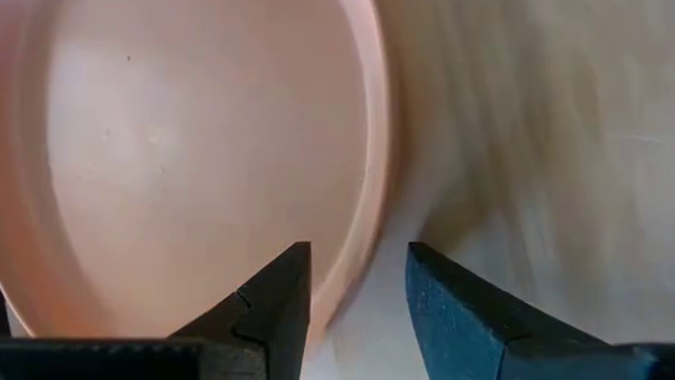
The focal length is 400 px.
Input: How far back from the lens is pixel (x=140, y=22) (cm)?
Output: 13.9 cm
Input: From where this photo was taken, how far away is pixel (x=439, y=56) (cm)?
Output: 10.0 cm
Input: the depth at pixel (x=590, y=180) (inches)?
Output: 3.5 in
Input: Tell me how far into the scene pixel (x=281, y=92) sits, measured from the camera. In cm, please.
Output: 11.9 cm
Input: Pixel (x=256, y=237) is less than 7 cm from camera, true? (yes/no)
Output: No
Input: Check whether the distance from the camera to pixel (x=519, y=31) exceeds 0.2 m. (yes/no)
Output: No
